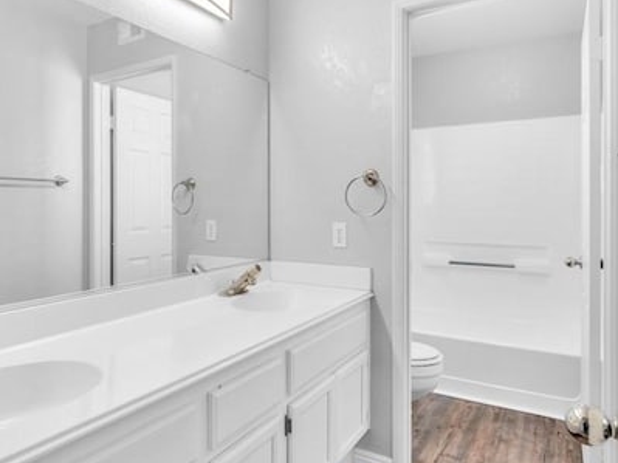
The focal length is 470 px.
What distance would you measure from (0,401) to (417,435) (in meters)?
2.07

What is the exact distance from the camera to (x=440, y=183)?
3.62 m

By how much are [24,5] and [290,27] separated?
1.30 m

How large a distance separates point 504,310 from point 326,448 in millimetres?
2139

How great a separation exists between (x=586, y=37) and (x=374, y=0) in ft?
3.02

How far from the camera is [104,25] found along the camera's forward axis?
1.53 meters

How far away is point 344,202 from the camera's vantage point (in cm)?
220

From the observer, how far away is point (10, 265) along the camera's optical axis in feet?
4.27

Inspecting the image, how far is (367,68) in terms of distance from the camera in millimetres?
2111

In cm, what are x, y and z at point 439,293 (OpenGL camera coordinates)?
(98, -47, -365)

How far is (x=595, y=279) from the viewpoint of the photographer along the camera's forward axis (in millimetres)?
1845

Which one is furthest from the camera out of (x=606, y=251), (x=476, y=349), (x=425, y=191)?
(x=425, y=191)

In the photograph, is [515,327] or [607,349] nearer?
[607,349]

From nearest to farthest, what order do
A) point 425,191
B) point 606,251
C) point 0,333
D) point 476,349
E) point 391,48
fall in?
point 0,333
point 606,251
point 391,48
point 476,349
point 425,191

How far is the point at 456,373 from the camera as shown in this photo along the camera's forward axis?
313 centimetres

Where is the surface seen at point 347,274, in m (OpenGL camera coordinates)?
(0.17, -0.20, -2.19)

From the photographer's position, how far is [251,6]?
225cm

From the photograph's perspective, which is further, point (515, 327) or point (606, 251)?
point (515, 327)

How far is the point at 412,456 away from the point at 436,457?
0.11 m

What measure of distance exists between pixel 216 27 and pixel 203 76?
9.3 inches

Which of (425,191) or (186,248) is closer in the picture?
(186,248)

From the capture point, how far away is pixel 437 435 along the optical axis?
8.38 feet

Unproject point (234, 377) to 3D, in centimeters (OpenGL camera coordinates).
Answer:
(-20, -39, -128)
